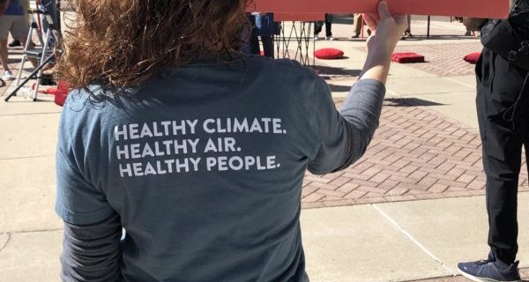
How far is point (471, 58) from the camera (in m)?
11.234
